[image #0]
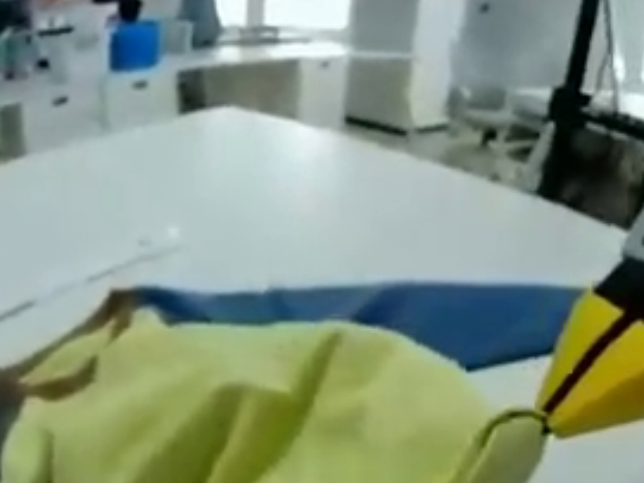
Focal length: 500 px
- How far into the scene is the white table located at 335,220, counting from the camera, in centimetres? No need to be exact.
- approx. 56 centimeters
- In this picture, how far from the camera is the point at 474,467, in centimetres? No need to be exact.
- approx. 12 centimeters
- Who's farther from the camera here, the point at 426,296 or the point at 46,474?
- the point at 426,296
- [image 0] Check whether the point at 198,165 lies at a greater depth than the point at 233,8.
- no
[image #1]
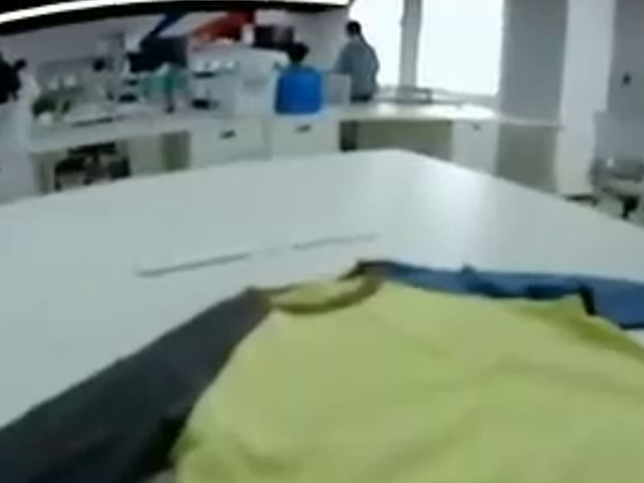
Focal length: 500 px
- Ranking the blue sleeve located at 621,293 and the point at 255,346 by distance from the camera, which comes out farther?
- the blue sleeve located at 621,293
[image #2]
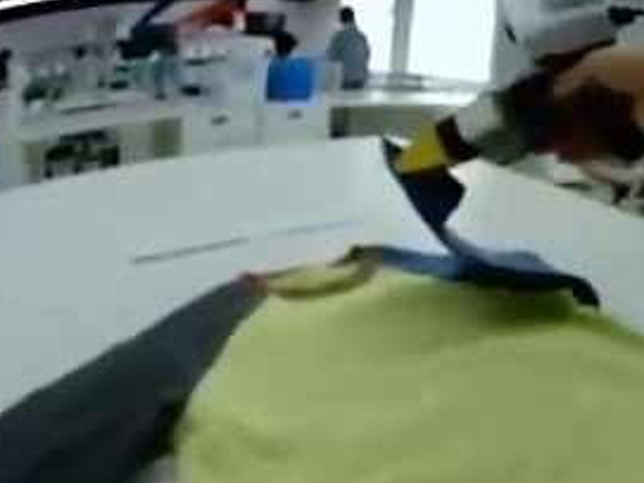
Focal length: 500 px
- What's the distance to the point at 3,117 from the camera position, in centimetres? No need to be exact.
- approx. 199 centimeters
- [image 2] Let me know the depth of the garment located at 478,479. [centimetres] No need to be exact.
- approx. 22 centimeters
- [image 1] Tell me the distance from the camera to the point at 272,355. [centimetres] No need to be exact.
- approx. 35 centimeters
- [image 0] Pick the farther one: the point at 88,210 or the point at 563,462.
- the point at 88,210
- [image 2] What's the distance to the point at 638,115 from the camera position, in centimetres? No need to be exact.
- approx. 26 centimeters
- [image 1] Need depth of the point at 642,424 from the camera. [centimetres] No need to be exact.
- approx. 26 centimeters
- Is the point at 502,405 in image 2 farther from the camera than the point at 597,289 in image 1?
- no
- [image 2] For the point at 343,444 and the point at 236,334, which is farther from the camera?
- the point at 236,334
